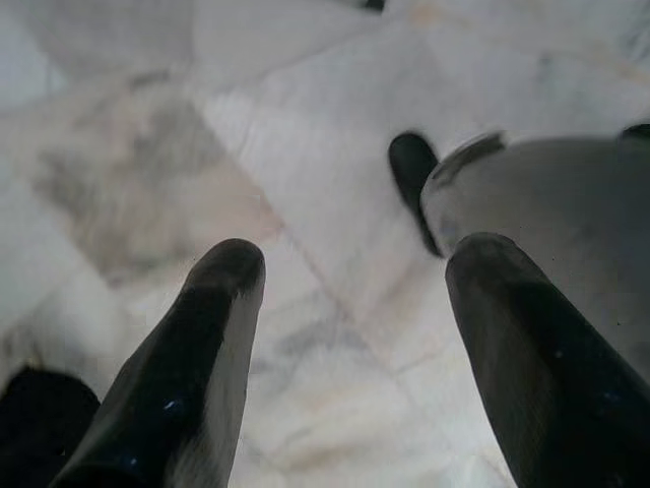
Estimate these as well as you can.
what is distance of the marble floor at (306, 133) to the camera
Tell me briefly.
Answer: The camera sees the marble floor at (306, 133) at a depth of 57.6 cm.
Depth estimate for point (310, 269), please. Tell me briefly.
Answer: The distance between the lens and point (310, 269) is 61.6 cm.
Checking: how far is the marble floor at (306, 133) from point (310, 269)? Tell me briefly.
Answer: The straight-line distance between the marble floor at (306, 133) and point (310, 269) is 20.0 cm.
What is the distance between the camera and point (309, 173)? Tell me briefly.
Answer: Point (309, 173) is at a depth of 58.7 cm.
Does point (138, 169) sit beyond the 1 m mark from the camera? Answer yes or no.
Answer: No
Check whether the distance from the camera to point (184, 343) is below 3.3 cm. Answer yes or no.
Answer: No
